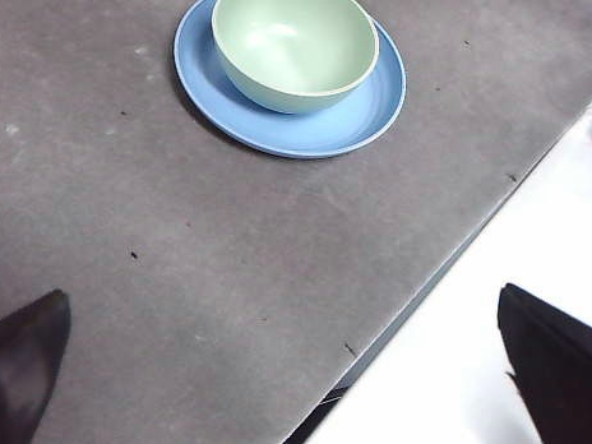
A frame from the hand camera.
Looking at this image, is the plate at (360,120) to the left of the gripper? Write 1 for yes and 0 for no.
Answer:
0
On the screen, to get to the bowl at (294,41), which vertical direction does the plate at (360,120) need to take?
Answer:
up
